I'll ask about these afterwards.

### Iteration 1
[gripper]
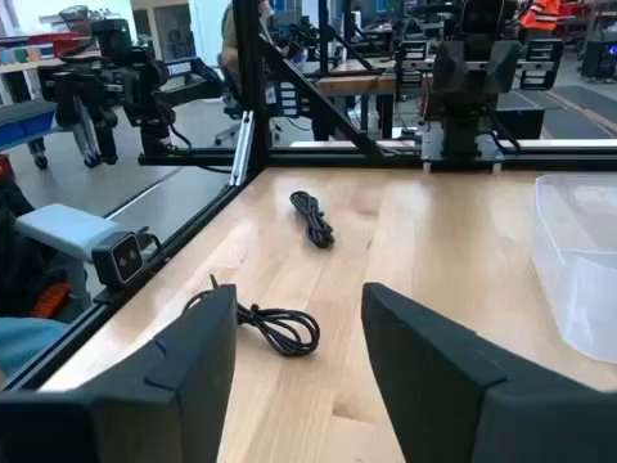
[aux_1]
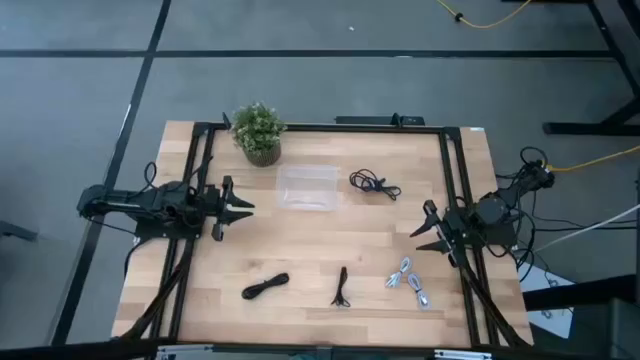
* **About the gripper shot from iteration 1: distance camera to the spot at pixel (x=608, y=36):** 515.6 centimeters
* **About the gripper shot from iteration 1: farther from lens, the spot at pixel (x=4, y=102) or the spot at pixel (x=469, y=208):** the spot at pixel (x=4, y=102)

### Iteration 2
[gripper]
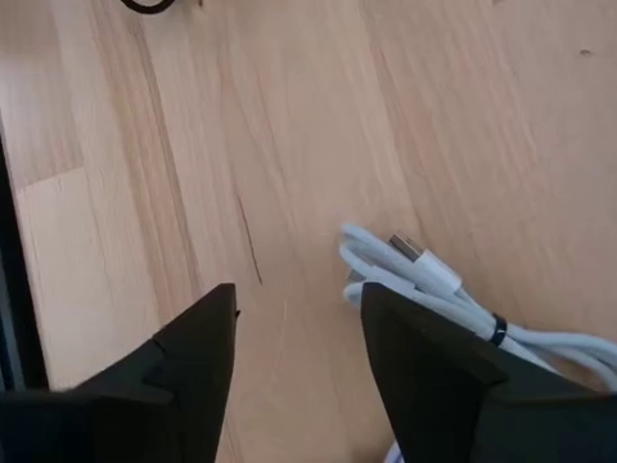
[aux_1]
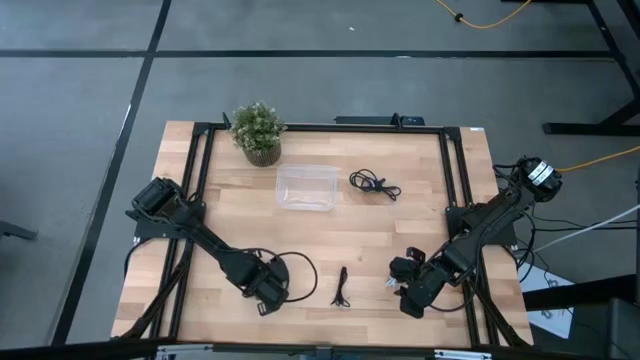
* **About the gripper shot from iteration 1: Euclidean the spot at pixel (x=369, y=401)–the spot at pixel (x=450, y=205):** 35.3 centimeters
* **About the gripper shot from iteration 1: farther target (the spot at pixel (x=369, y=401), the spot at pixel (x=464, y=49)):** the spot at pixel (x=464, y=49)
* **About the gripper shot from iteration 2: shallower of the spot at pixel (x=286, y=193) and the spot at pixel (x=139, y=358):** the spot at pixel (x=139, y=358)
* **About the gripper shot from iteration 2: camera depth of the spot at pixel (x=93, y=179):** 18.2 centimeters
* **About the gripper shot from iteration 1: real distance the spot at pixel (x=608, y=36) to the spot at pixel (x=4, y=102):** 651.2 centimeters
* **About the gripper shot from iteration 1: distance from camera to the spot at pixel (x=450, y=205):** 57.0 centimeters
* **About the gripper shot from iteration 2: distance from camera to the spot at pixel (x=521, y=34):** 15.6 centimeters
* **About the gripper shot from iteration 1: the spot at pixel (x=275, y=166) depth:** 76.1 centimeters
